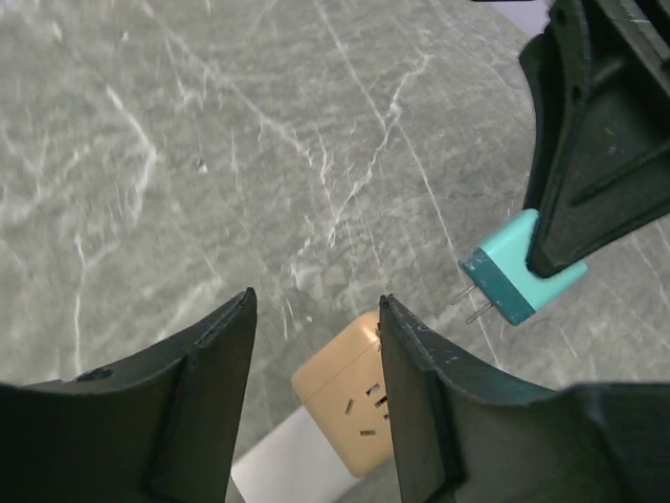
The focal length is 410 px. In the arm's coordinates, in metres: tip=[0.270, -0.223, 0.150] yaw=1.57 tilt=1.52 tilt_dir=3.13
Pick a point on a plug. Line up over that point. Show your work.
Plug: at (496, 266)
Where the gripper would land: (270, 408)
Offset right in the image ~ 0.087 m
Offset up in the image ~ 0.037 m
Image right, in the arm's axes = (cos(yaw), sin(yaw)) = (cos(1.57), sin(1.57)) = (0.001, 1.000)
Image up, in the arm's axes = (-sin(yaw), cos(yaw)) = (-1.000, 0.001)
Move = offset right * image right + offset up * image up = 0.087 * (0.001, 1.000) + 0.037 * (-1.000, 0.001) = (-0.037, 0.087) m
Goal = tip + move = (0.270, -0.223) + (-0.037, 0.087) = (0.233, -0.136) m
Distance to move = sqrt((-0.037)**2 + 0.087**2) = 0.095 m
Lined up before moving (within 0.02 m)? 0.095 >= 0.02, so no
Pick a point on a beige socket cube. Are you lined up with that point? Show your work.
Beige socket cube: at (340, 388)
Where the gripper would land: (270, 408)
Offset right in the image ~ 0.024 m
Offset up in the image ~ -0.011 m (as if seen from straight overhead; perspective puts the point's pixel above the landing spot)
Image right, in the arm's axes = (cos(yaw), sin(yaw)) = (cos(1.57), sin(1.57)) = (0.001, 1.000)
Image up, in the arm's axes = (-sin(yaw), cos(yaw)) = (-1.000, 0.001)
Move = offset right * image right + offset up * image up = 0.024 * (0.001, 1.000) + (-0.011) * (-1.000, 0.001) = (0.011, 0.024) m
Goal = tip + move = (0.270, -0.223) + (0.011, 0.024) = (0.281, -0.199) m
Distance to move = sqrt(0.011**2 + 0.024**2) = 0.026 m
Lined up (within 0.02 m)? 0.026 >= 0.02, so no
